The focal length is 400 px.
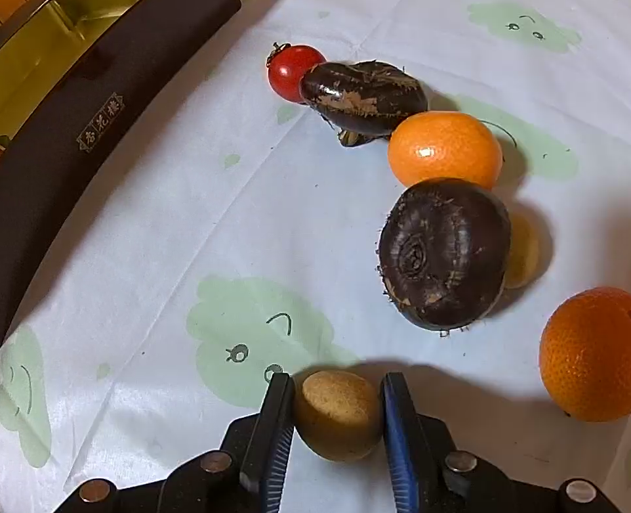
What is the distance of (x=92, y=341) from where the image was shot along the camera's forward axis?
0.152 meters

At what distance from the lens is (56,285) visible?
17.1 cm

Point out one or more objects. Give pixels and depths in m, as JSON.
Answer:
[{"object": "red tomato", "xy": [294, 72], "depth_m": 0.167}, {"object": "small tan-yellow round fruit", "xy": [339, 414], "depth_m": 0.102}, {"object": "partly hidden yellowish fruit", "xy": [524, 249], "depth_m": 0.114}, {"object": "tangerine", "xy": [445, 149], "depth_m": 0.125}]

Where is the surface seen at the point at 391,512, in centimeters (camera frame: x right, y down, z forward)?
(2.3, 7.9, 10.4)

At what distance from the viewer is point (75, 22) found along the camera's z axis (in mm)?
333

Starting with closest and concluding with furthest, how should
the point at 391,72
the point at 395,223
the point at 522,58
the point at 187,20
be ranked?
the point at 395,223, the point at 391,72, the point at 522,58, the point at 187,20

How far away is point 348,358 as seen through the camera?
12.8 cm

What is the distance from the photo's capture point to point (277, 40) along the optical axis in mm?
212

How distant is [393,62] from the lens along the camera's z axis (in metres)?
0.184

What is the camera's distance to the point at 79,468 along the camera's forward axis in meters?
0.129

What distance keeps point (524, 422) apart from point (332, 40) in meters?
0.205

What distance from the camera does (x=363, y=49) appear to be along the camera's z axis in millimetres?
193

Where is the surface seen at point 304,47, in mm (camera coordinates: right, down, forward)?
(-6, -98, 171)

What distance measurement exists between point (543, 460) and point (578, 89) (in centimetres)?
16.9

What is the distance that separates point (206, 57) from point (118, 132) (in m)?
0.071

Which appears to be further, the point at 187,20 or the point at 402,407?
the point at 187,20

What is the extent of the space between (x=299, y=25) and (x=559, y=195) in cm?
17.5

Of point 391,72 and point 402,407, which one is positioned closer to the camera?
point 402,407
